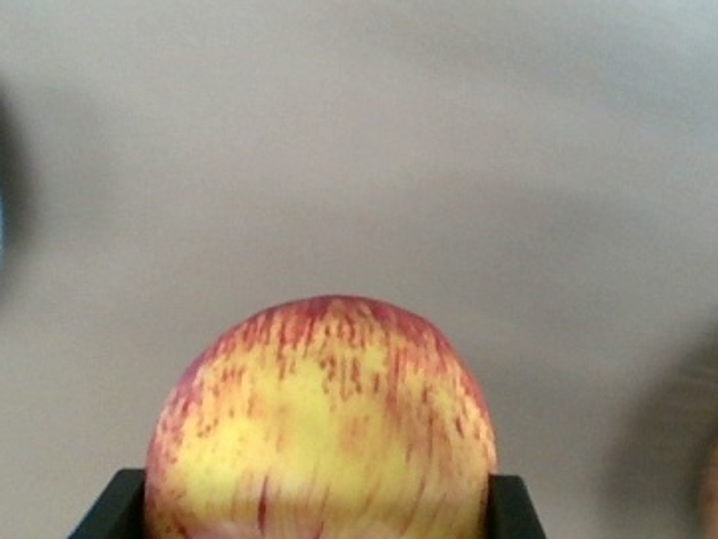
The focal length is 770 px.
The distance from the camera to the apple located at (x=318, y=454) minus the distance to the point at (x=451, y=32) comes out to -20.1 cm.
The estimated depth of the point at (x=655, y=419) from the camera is 41.9 cm.
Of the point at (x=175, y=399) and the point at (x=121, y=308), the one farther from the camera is the point at (x=121, y=308).
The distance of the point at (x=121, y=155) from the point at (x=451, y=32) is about 15.5 cm.
